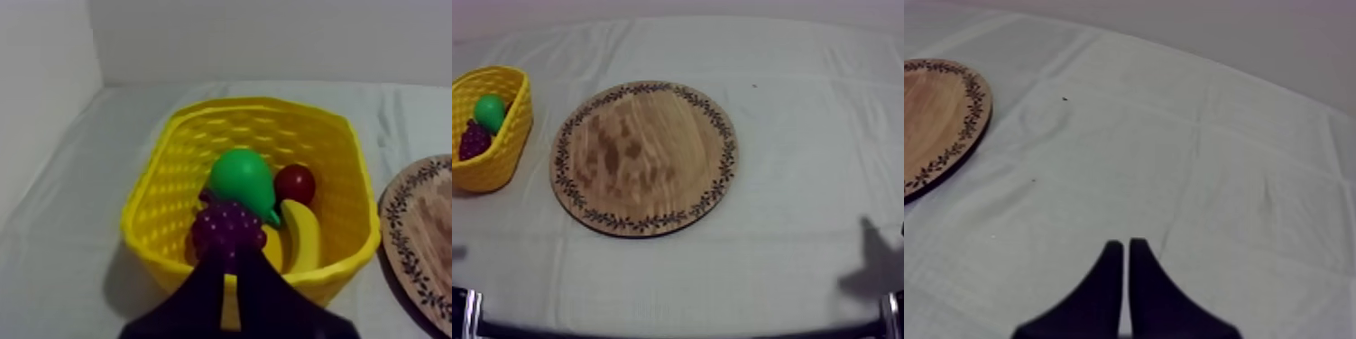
The point at (94,228) sits 40.8 centimeters from the camera.
The small red fruit at (295,183) sits 37.6 centimeters from the camera.
From the viewpoint of this photo, the banana at (303,236) is 32.6 centimeters away.
The yellow basket at (164,180) appears at a camera distance of 33.9 centimeters.
Comparing how far the green pear at (243,178) and the point at (208,15) are from the camera, the nearer is the green pear at (243,178).
Measured in 3D, the distance from the small red fruit at (295,183) to the point at (187,130) is 13.2 centimeters.
From where the picture was taken, the point at (23,130) is about 47.5 centimeters away.
